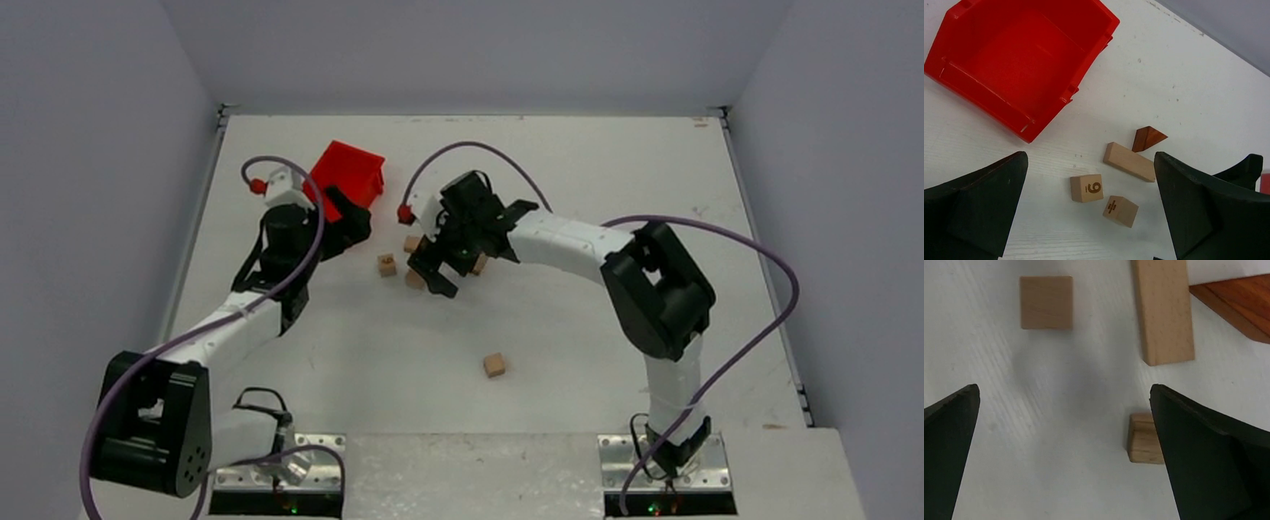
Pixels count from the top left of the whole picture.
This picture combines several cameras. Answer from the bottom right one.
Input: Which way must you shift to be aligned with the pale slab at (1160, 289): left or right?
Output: right
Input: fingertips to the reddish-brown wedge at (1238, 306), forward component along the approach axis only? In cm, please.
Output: 4.0
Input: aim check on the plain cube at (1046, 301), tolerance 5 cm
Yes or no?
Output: yes
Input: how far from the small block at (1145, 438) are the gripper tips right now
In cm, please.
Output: 7.7
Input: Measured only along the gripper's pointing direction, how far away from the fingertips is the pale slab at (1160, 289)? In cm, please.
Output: 5.8
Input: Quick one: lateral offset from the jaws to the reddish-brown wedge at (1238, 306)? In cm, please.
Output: right by 9.7
